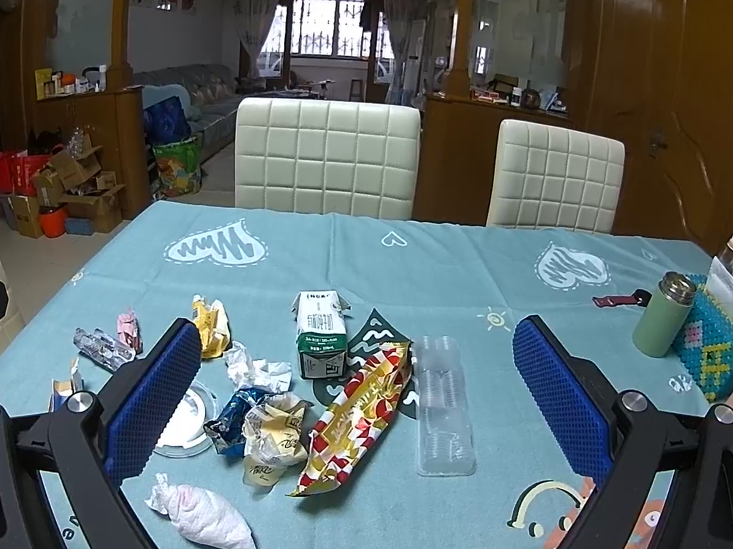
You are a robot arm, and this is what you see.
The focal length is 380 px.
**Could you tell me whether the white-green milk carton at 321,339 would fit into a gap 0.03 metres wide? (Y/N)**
N

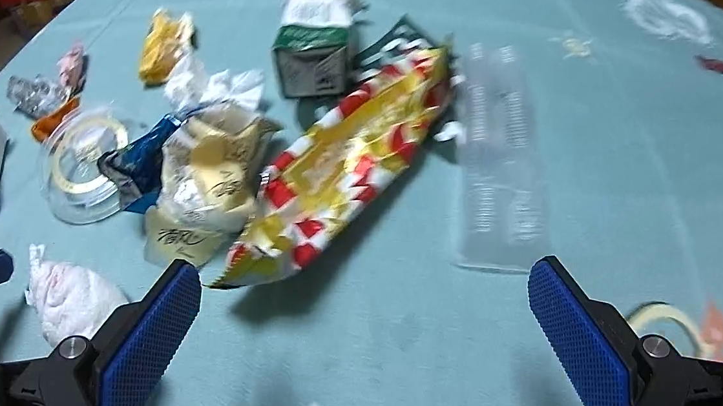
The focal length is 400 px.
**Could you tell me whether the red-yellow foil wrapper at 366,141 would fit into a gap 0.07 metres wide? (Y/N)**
Y

